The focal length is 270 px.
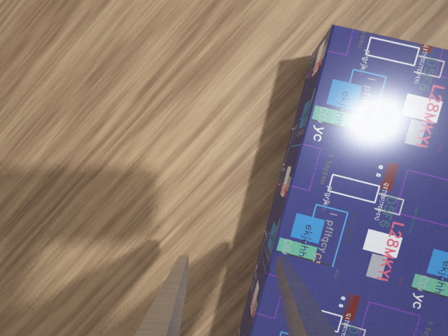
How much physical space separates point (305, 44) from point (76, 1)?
0.374ft

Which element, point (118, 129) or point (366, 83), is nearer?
point (366, 83)

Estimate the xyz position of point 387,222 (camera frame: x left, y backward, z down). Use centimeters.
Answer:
(-6.0, -9.7, 2.0)

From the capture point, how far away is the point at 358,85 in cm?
9.6

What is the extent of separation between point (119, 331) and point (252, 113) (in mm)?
130

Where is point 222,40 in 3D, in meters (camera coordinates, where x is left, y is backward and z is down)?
(0.001, -0.128, -0.061)

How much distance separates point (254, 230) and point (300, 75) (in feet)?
0.255

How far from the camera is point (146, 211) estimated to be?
0.134 m

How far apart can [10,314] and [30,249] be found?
0.037 m

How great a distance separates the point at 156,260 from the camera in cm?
13.5

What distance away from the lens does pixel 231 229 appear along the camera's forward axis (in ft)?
0.432

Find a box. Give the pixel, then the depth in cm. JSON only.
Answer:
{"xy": [363, 192], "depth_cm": 9.7}

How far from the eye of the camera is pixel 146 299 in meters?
0.136

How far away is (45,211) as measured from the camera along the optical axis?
138mm

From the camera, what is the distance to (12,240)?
0.457ft

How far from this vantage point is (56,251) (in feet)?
0.453
